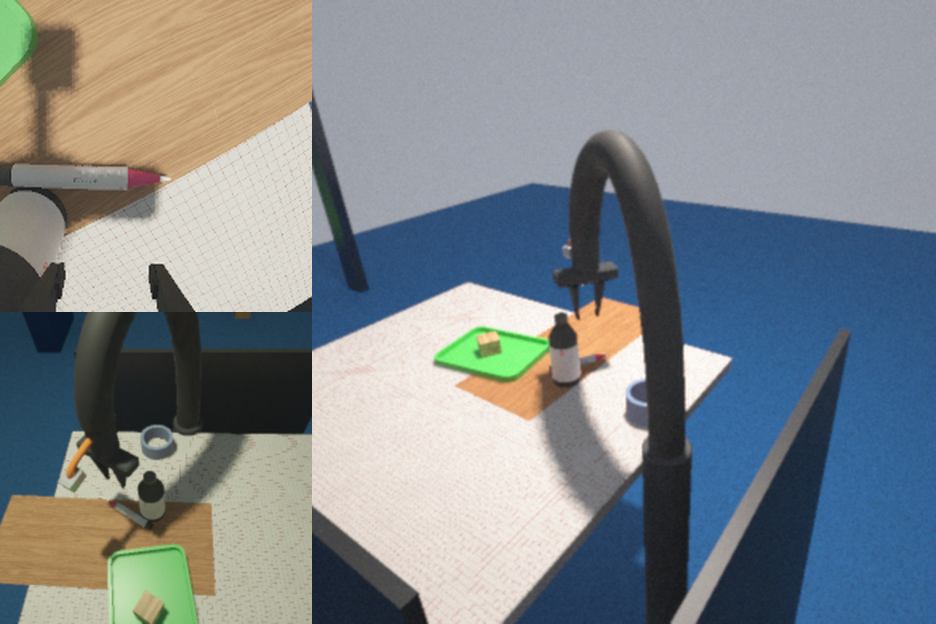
If you stretched a string from the marker at pixel (74,176) straight to the spot at (12,282), how long would it be? Report lengths in millimeters.
=> about 104 mm
Where along the depth axis is the marker at pixel (74,176), counting from the camera? Report lengths in millimeters.
=> about 224 mm
need distance the spot at (125,56) to the spot at (77,264)
Report lengths in millimeters.
=> about 196 mm
Does the spot at (5,231) appear deeper in the image than the spot at (77,264)?
=> no
The spot at (12,282) or the spot at (252,151), which one's closer?
=> the spot at (12,282)
The spot at (274,165) — depth? Report lengths in millimeters.
=> about 262 mm
More than 100 mm between the camera and the spot at (125,56)?
=> yes
